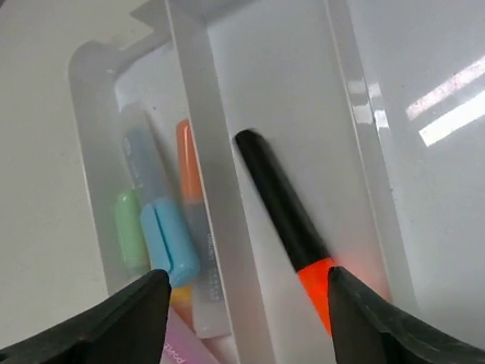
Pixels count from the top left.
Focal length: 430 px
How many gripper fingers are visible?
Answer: Two
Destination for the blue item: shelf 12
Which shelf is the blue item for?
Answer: The blue item should go to shelf 12.
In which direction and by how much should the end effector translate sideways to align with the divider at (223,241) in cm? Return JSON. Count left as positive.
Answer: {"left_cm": 1.4}
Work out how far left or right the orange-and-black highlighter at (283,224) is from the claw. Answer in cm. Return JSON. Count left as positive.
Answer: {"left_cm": -1.5}
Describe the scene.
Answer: A white organizer with separate compartments holds several colorful pen-like items. A black and orange one lies in the middle compartment, while blue, green, orange and pink ones are on the left. Dark gripper fingers reach in from the bottom edge.
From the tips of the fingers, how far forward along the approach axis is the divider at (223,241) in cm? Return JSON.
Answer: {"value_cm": 5.0}
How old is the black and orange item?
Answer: Can't tell from the photo
